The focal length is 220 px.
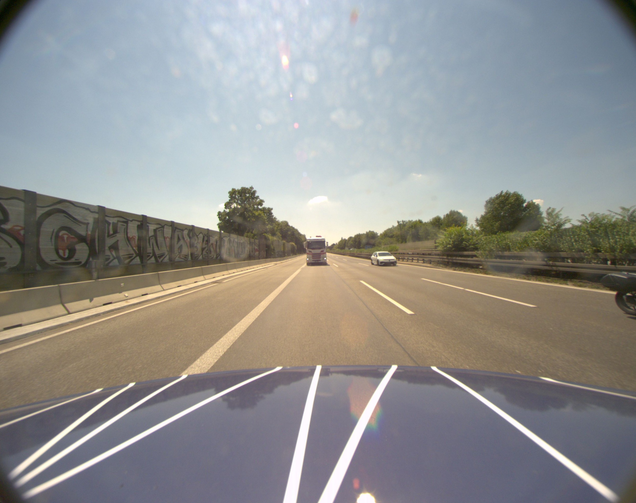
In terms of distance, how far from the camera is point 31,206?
6.14m

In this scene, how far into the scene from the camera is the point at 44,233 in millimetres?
6463

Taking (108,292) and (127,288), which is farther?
(127,288)

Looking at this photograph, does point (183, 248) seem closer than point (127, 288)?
No

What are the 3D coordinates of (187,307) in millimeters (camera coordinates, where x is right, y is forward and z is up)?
(-4344, 7357, -1748)

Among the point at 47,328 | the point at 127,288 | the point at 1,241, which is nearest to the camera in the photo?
the point at 47,328

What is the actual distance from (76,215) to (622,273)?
17.8 metres

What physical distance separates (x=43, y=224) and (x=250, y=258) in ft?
64.1

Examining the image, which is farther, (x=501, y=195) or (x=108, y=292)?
(x=501, y=195)

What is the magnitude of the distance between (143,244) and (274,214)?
4301cm

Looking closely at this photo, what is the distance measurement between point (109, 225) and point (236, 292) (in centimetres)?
530

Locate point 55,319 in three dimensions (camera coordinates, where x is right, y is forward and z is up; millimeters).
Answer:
(-6478, 5480, -1609)

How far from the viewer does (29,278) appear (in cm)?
599

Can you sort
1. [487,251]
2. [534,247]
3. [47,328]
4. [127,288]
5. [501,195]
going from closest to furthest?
[47,328] < [127,288] < [534,247] < [487,251] < [501,195]

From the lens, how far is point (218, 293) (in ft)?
31.4

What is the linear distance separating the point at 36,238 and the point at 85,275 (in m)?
1.72

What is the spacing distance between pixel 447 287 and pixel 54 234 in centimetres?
1418

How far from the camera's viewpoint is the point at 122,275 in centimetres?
901

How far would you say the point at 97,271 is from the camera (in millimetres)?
6886

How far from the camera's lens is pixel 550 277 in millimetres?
6221

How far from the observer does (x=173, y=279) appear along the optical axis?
10223 millimetres

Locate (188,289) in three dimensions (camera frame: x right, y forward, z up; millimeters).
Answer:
(-6186, 10589, -1665)

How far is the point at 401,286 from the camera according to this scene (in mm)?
10433
